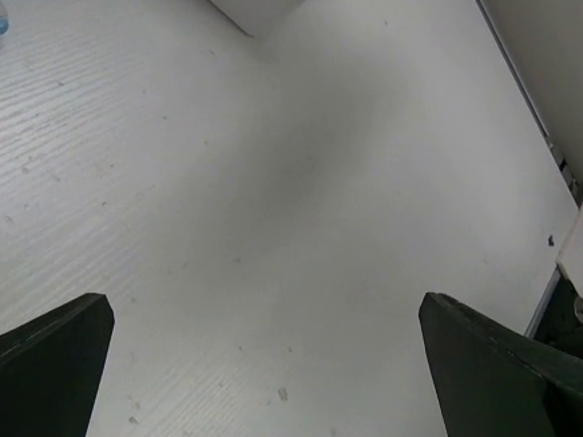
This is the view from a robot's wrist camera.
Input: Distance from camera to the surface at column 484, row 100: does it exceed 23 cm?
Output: Yep.
